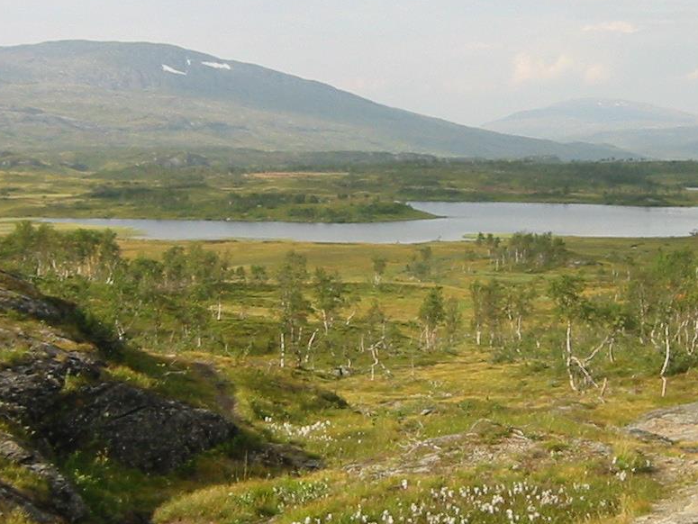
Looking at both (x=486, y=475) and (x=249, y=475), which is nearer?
(x=486, y=475)

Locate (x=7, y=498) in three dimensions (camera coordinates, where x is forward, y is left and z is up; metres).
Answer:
(15.74, 6.18, -4.33)

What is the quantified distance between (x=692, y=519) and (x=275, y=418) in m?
24.0

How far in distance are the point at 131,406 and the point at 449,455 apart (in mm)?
8710

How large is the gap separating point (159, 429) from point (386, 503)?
9736mm

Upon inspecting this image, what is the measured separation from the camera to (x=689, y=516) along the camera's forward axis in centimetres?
1463

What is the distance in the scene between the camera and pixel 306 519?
1376 cm

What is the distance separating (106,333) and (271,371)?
17878 mm

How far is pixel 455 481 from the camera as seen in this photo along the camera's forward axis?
1753cm

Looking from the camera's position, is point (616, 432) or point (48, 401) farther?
point (616, 432)

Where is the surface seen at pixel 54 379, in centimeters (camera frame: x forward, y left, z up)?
(2215, 749, -305)

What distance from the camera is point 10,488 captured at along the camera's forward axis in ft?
53.0

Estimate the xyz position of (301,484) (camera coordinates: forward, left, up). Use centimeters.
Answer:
(1825, 101, -484)

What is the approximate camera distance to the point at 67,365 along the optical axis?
909 inches

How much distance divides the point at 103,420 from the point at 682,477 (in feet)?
48.1

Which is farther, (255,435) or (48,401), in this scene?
(255,435)

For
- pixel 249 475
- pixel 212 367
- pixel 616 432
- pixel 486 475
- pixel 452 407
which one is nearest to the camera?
pixel 486 475

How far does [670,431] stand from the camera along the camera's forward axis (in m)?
35.7

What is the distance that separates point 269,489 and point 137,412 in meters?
6.33

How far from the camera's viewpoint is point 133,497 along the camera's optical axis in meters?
20.0

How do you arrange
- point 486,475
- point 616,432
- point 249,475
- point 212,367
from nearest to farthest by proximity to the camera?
point 486,475 → point 249,475 → point 616,432 → point 212,367

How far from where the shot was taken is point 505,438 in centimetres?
2554

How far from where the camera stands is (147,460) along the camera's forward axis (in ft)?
72.1
